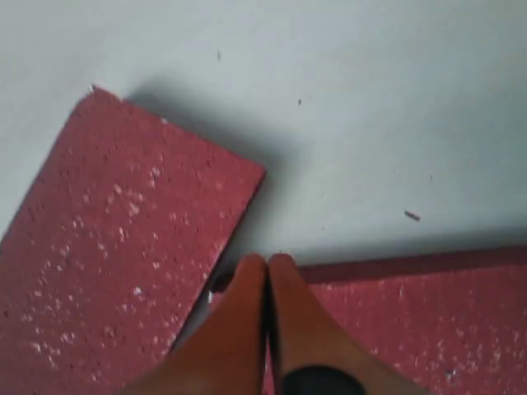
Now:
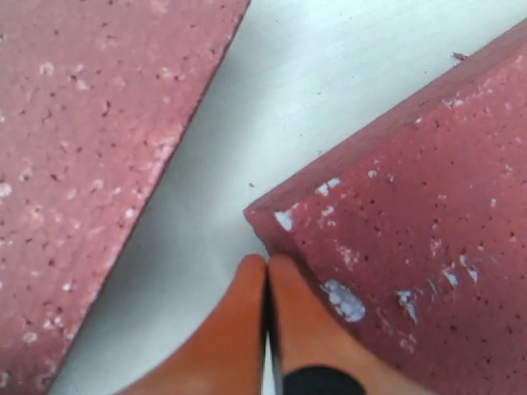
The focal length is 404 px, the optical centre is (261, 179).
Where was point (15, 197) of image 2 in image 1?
[162, 267]
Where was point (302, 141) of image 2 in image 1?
[308, 224]
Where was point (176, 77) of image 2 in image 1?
[226, 216]
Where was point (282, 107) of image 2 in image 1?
[296, 204]
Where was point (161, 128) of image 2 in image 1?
[219, 239]
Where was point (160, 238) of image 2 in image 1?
[227, 275]
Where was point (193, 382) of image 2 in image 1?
on the gripper
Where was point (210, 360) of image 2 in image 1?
on the gripper
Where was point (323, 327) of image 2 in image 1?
on the gripper
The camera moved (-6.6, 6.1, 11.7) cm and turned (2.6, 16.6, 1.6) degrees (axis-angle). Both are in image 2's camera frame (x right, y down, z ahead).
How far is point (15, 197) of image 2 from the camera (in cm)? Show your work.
Same point in image 1: (162, 267)
Lens distortion: small
With the camera's turn undone = (162, 267) rotated by (-2.6, -16.6, -1.6) degrees = (25, 304)
Parallax in y = 304 − 197 = 107 px
Pixels from centre = 304 − 179 = 125 px
Depth = (focal length × move down − pixels from centre × move ahead) / parallax = (404 × 6.1 − 125 × 11.7) / 107 = (2464.4 − 1462.5) / 107 = 1001.9 / 107 = 9.4 cm
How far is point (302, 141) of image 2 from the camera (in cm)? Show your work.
Same point in image 1: (308, 224)
Lens distortion: small
With the camera's turn undone = (308, 224) rotated by (-2.6, -16.6, -1.6) degrees = (191, 244)
Parallax in x = 191 − 302 = -111 px
Pixels from centre = 191 − 261 = -70 px
Depth = (focal length × move right − pixels from centre × move ahead) / parallax = (404 × (-6.6) − (-70) × 11.7) / (-111) = (-2666.4 − (-819)) / (-111) = -1847.4 / (-111) = 16.6 cm
